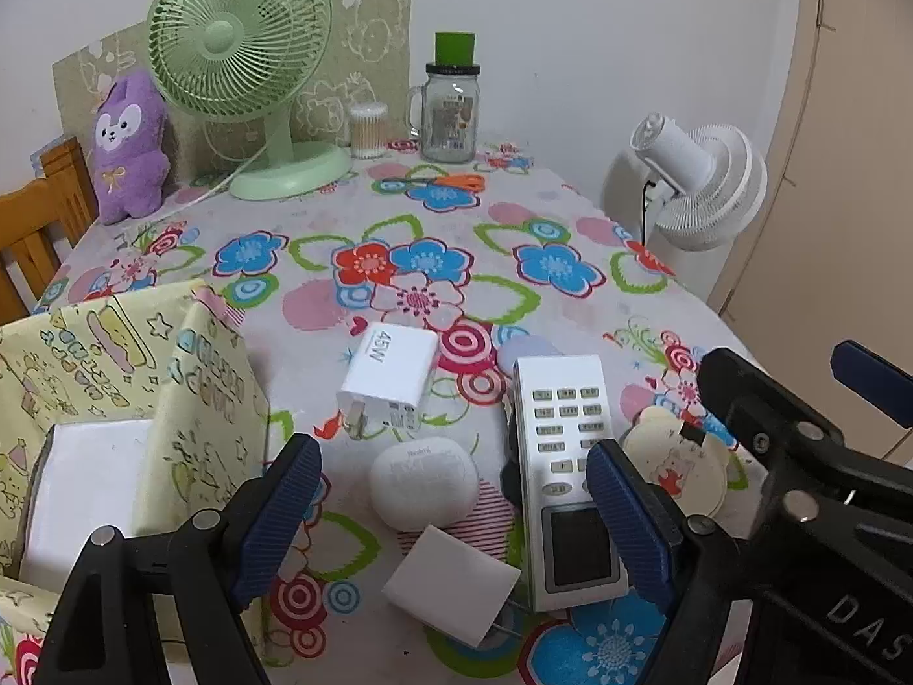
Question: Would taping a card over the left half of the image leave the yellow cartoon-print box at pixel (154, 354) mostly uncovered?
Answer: No

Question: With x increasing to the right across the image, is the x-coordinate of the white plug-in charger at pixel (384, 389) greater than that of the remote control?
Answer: No

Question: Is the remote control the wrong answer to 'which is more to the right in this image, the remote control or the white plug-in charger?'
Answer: No

